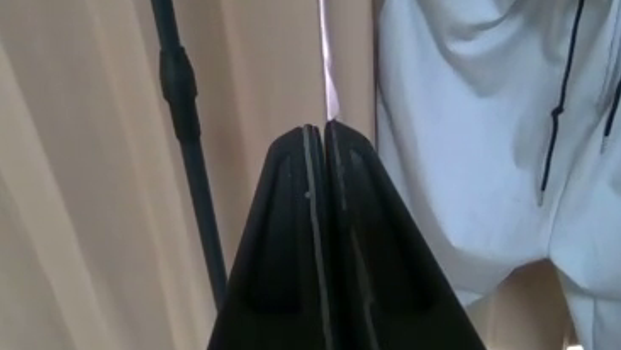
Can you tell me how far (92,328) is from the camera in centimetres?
104.0

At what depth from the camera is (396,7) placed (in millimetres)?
690

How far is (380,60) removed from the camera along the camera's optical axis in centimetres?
73.7

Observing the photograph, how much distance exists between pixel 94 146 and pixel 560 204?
2.106 ft

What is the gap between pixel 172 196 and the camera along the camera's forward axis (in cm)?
86.1

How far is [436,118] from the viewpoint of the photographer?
2.351ft

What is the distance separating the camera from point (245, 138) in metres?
0.859

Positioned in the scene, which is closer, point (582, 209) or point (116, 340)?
point (582, 209)

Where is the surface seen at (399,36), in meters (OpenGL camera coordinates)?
(0.110, 0.174, -0.701)

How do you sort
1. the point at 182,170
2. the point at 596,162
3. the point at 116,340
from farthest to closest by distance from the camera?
1. the point at 116,340
2. the point at 182,170
3. the point at 596,162

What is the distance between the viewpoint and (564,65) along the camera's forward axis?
1.935ft

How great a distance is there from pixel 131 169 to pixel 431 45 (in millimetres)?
494

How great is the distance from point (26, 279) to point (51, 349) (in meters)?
0.194

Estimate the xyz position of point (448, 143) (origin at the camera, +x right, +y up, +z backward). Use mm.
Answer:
(175, 41, -719)

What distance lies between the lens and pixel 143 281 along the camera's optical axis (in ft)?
3.281

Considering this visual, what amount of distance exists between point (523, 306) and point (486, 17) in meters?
0.641

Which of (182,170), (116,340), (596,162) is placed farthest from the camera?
(116,340)

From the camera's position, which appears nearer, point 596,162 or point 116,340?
point 596,162

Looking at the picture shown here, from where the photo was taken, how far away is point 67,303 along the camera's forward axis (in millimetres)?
1006

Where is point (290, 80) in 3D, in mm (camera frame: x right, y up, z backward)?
(-28, 131, -767)

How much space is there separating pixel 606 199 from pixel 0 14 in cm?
75.2

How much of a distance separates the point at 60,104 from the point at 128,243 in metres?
0.282
